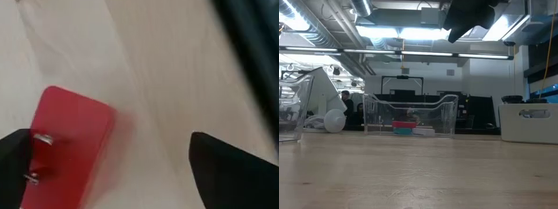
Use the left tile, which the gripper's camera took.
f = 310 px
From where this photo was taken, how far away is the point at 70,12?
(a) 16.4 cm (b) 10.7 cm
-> (a)
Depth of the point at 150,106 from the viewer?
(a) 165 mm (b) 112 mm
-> (a)
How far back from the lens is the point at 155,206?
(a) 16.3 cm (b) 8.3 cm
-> (a)
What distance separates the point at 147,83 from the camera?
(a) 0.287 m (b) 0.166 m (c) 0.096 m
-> (b)
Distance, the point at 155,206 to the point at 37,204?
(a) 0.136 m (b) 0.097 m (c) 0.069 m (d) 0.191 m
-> (c)
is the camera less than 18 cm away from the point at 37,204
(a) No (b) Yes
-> (b)
